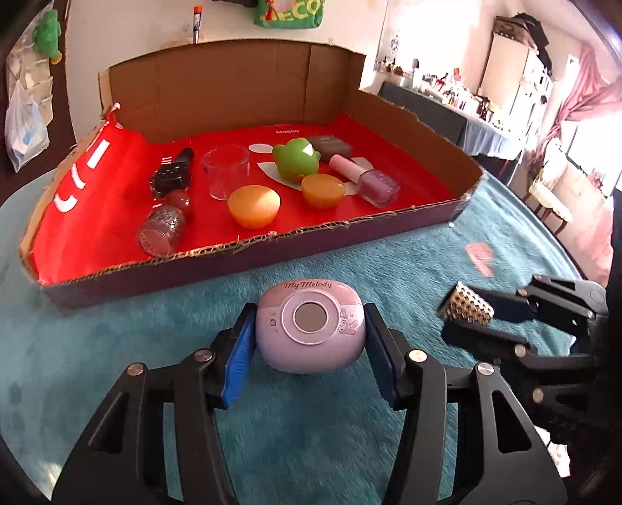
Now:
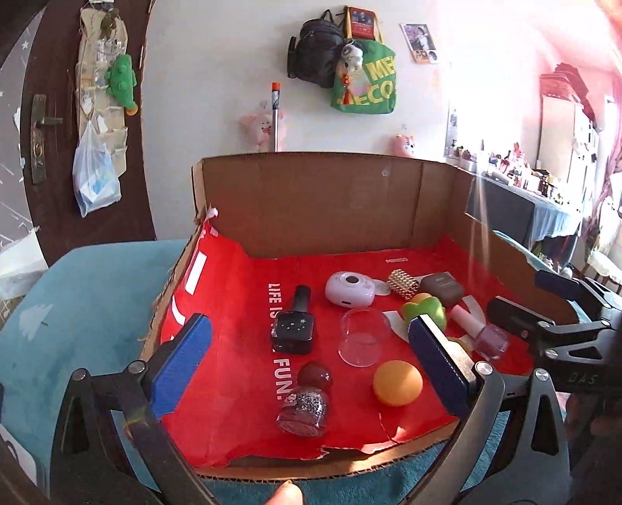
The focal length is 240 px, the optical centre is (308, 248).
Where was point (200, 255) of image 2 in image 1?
[104, 141]
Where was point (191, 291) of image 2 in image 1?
[92, 166]
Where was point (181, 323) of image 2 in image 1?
[80, 187]
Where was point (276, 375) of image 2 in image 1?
hidden
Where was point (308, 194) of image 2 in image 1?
[198, 79]
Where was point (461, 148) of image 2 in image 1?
[393, 65]
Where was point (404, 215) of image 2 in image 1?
[293, 92]
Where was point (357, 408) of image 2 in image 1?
[218, 233]
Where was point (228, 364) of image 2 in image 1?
[114, 214]
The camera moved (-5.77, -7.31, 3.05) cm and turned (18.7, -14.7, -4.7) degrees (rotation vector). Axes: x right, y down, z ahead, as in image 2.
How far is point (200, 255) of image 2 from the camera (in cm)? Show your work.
Same point in image 1: (104, 141)
Lens distortion: too large to triangulate
Depth ≈ 23.2 cm
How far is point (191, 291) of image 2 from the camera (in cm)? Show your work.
Same point in image 1: (92, 166)
Lens distortion: too large to triangulate
Depth ≈ 19.2 cm
